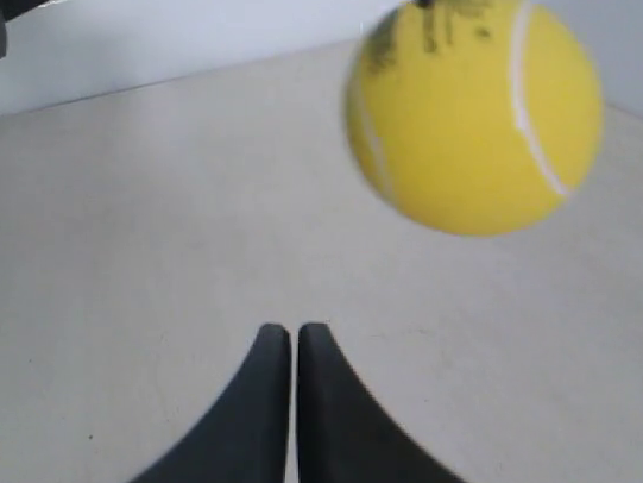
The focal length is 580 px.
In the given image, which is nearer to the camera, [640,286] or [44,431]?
[44,431]

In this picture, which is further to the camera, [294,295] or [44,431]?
[294,295]

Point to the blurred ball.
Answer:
(474, 111)

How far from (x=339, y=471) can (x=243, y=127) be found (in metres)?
0.597

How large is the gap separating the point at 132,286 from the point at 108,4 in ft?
1.571

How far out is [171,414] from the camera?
1.021ft

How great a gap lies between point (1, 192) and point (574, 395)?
0.522 metres

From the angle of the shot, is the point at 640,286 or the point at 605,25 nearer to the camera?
the point at 640,286

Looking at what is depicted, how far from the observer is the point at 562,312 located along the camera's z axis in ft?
1.142

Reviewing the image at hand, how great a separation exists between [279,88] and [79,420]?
521mm

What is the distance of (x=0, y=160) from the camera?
628 millimetres

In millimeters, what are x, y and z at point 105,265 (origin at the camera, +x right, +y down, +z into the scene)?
(-161, 18, 434)

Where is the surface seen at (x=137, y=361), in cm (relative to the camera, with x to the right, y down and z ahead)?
(-10.8, 7.0, 34.6)

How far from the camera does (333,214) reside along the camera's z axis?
0.464 meters

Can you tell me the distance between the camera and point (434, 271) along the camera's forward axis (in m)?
0.391

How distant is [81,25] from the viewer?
728 mm

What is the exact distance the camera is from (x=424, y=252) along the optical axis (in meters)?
0.410

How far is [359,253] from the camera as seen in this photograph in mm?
416
